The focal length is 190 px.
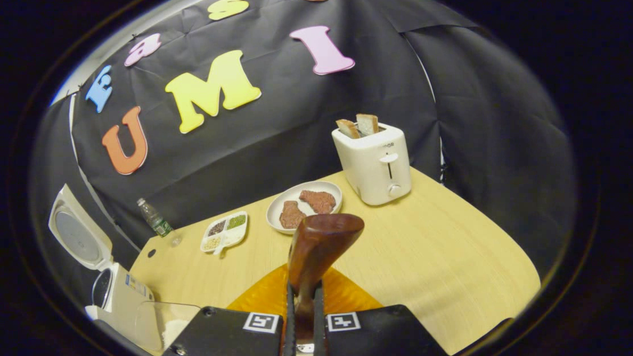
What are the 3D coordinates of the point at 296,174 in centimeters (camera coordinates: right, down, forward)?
(-7.7, -1.5, 70.3)

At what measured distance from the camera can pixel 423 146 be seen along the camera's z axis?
0.759 m

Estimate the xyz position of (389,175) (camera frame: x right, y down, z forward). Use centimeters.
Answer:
(14.4, -0.8, 33.9)

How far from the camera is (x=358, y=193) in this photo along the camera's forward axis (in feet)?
1.353

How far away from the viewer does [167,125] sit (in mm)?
534

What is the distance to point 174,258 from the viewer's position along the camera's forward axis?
0.407m

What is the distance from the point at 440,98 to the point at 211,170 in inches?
41.69

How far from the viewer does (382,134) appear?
13.32 inches

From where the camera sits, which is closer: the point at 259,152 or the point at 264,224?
the point at 264,224

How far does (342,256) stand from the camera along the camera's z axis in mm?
288

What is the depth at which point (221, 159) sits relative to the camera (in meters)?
0.624

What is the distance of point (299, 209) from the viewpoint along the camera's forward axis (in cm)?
46.1

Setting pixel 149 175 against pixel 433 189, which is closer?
pixel 433 189

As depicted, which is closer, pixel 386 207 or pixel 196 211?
pixel 386 207

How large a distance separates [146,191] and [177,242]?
1.153 feet

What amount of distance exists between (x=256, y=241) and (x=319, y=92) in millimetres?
605

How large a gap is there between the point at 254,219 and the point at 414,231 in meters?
0.417

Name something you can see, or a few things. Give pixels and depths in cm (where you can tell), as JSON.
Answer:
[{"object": "white toaster", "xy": [377, 163], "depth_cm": 33.1}, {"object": "wooden table", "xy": [437, 257], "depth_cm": 21.4}, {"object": "orange mat", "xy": [272, 294], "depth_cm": 8.5}, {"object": "rice cooker", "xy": [115, 288]}, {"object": "brown wooden spoon", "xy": [316, 248], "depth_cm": 7.4}, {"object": "small bottle", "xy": [155, 218], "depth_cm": 42.2}]
